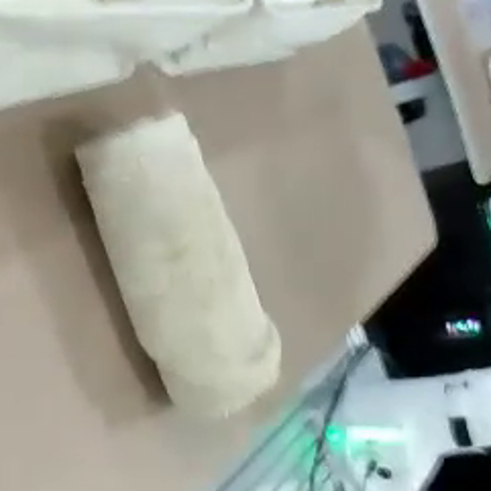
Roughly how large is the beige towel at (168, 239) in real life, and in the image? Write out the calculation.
Real size: about 20.3 cm
Edge pixels: (123, 130), (239, 411)
Apparent size = sqrt((239 - 123)^2 + (411 - 130)^2) = 304 px
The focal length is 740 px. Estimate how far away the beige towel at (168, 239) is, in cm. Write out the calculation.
Distance = focal length * real size / apparent size = 740 * 20.3 / 304 = 49.4 cm
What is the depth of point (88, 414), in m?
0.485
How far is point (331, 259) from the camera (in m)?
0.798
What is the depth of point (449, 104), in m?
1.936
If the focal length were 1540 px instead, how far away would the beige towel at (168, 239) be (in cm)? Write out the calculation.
Distance = focal length * real size / apparent size = 1540 * 20.3 / 304 = 102.8 cm
